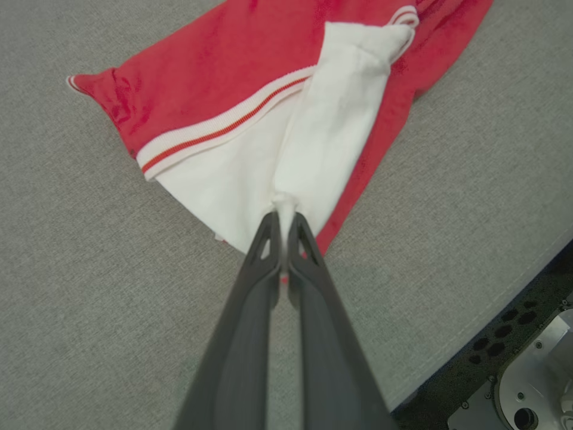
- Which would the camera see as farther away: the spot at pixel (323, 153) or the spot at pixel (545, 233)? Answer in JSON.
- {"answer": "spot at pixel (545, 233)"}
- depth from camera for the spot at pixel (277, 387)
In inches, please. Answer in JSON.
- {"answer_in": 6.9}
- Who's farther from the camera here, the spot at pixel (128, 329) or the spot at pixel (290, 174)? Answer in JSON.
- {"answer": "spot at pixel (128, 329)"}
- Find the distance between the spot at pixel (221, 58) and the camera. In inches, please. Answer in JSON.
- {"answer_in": 7.1}
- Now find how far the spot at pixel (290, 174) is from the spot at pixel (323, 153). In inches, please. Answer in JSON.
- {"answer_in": 0.7}
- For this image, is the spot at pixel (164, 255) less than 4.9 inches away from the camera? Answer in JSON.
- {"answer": false}
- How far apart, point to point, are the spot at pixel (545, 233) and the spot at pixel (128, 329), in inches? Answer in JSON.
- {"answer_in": 10.7}
